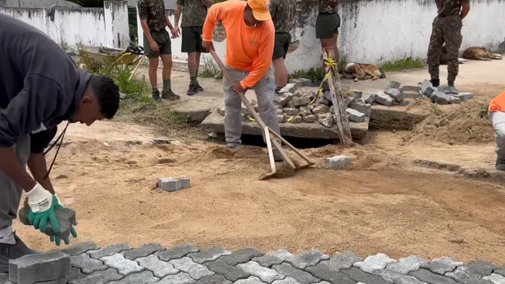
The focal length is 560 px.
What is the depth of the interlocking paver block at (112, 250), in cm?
331.1
